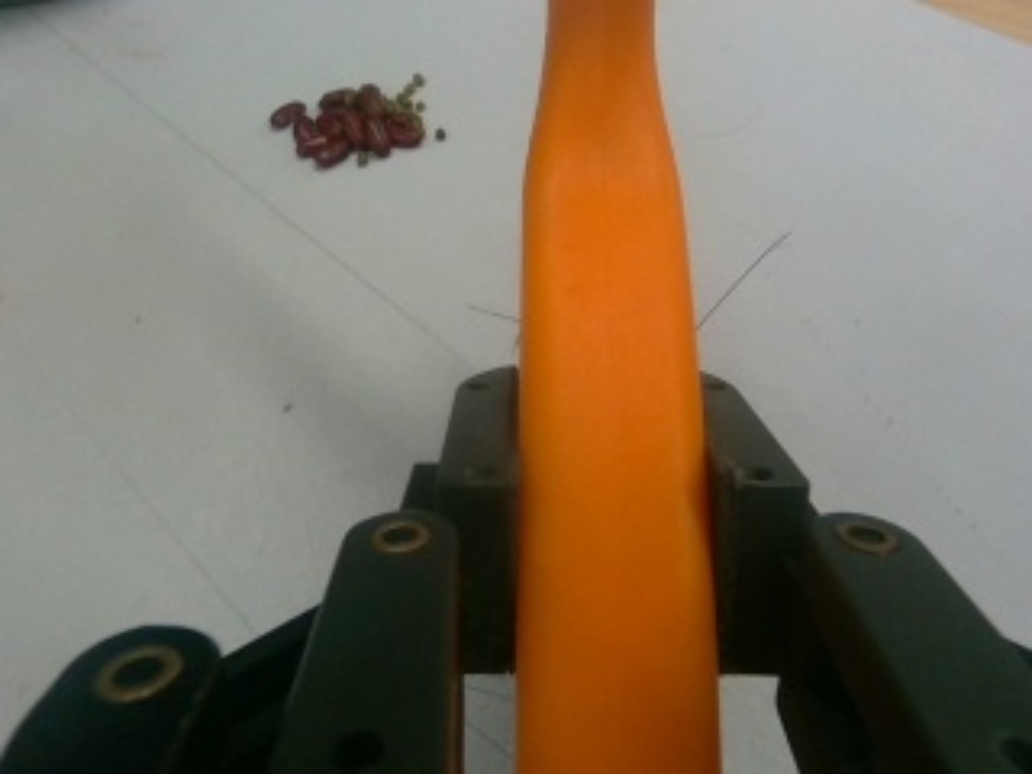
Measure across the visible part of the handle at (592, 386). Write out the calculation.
Actual size ~ 2.2 cm
Edge pixels: (520, 386), (698, 386)
Apparent size = 698 - 520 = 178 px
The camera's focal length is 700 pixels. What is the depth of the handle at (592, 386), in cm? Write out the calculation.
Distance from the camera = focal length * actual size / apparent size = 700 * 2.2 / 178 = 8.7 cm
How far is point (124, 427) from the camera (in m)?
0.203
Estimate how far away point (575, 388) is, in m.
0.087
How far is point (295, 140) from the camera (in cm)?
27.3
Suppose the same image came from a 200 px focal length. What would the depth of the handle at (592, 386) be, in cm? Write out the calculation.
Distance from the camera = focal length * actual size / apparent size = 200 * 2.2 / 178 = 2.5 cm
